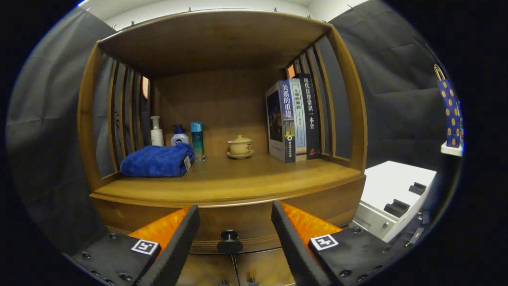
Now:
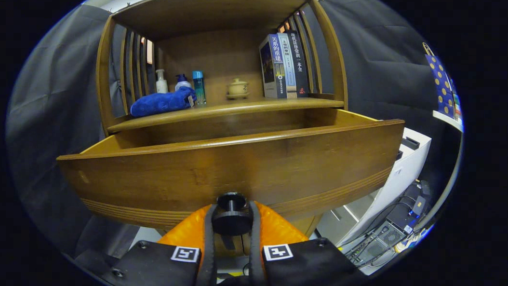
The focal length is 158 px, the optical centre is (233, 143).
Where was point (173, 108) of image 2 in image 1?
[167, 175]
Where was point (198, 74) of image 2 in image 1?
[197, 127]
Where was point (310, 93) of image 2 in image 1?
[321, 154]
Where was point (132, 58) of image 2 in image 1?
[123, 100]
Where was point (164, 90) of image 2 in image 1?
[159, 142]
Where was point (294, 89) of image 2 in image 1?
[304, 151]
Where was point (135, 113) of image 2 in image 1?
[125, 172]
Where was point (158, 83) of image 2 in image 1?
[153, 133]
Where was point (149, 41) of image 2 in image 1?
[145, 78]
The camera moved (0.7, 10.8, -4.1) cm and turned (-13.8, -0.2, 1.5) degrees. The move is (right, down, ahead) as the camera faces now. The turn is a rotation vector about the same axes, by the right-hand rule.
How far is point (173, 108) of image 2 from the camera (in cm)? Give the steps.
In image 1: (167, 175)
Lens distortion: too large to triangulate
Depth ≈ 37.9 cm
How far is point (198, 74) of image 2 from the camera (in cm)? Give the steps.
In image 1: (197, 127)
Lens distortion: too large to triangulate
Depth ≈ 51.5 cm
